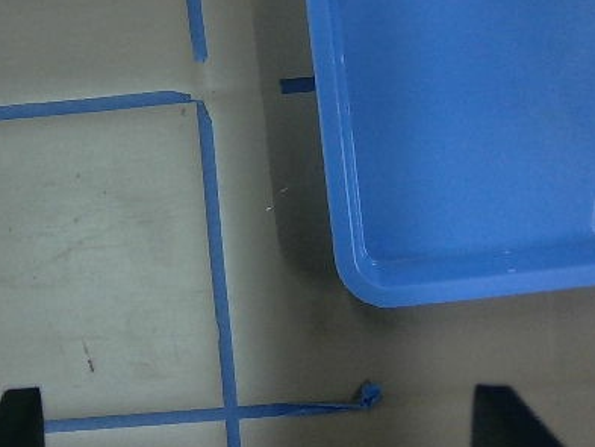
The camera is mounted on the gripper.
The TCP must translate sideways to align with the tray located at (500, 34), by 19.4 cm to the right.
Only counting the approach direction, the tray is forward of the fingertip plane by 34.4 cm.
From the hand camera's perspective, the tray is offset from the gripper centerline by 9.8 cm up.
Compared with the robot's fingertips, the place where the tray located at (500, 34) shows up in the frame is higher.
